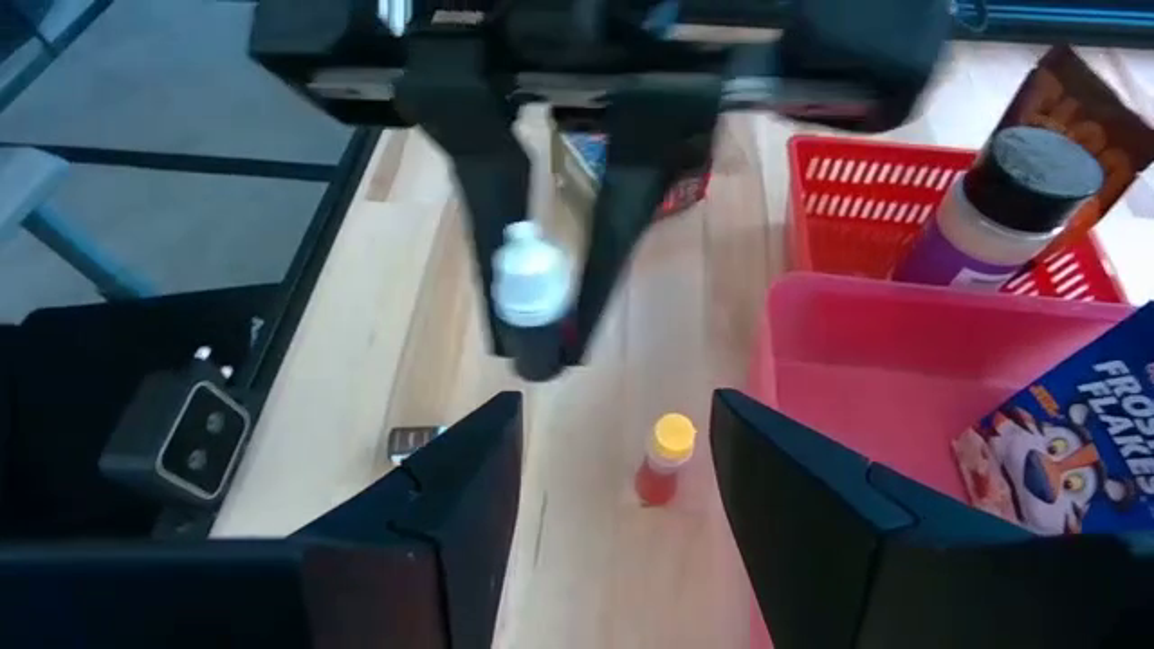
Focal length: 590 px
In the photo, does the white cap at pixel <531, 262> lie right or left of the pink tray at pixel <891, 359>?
Left.
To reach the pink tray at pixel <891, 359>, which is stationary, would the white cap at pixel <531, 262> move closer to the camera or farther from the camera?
Farther.
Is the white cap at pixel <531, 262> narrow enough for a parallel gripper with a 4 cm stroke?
Yes.
